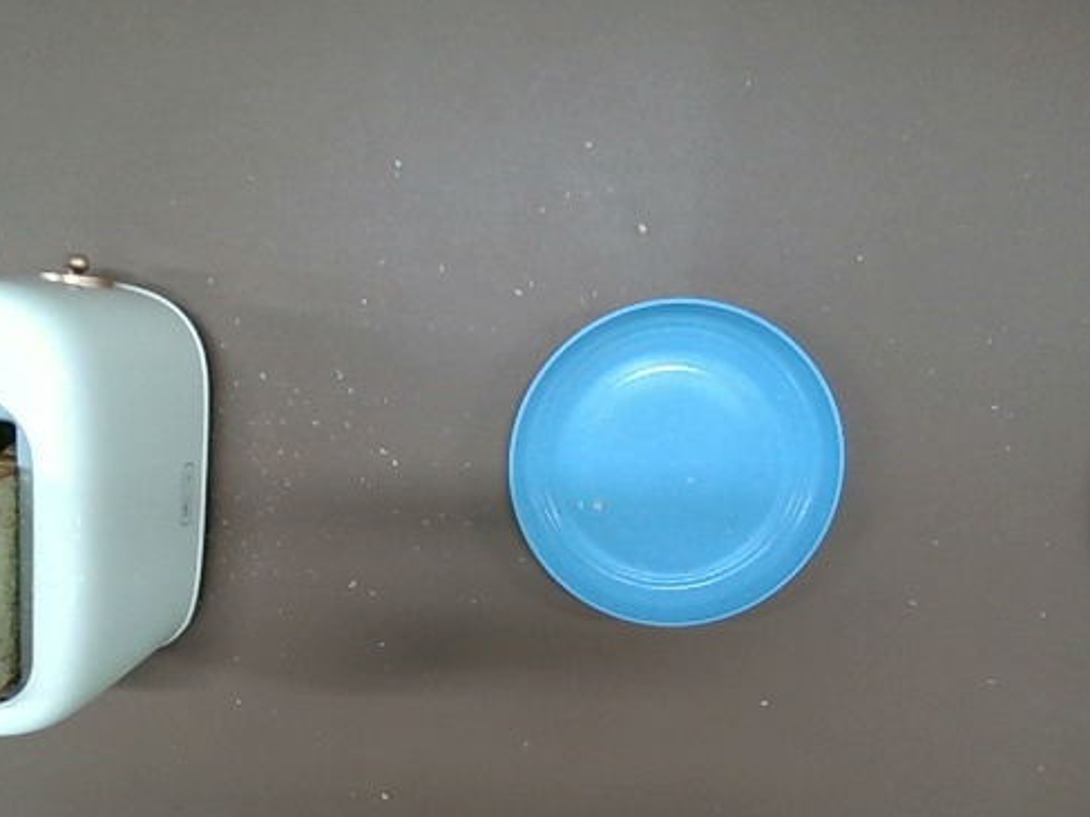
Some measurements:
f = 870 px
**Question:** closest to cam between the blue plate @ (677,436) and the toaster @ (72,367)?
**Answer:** the toaster

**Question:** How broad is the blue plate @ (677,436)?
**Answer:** 20 centimeters

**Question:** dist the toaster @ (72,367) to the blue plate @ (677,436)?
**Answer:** 33 centimeters

